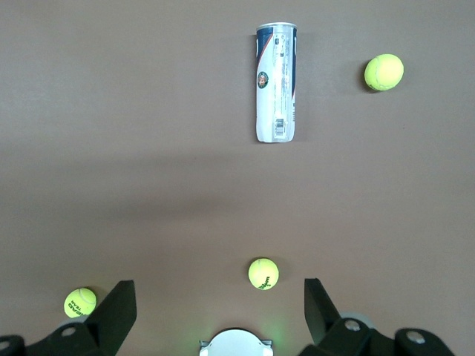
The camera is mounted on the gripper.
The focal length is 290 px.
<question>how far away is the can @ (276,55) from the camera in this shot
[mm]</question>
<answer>About 516mm.</answer>
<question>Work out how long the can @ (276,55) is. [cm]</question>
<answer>About 21.1cm.</answer>
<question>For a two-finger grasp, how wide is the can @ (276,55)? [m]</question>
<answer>About 0.072m.</answer>
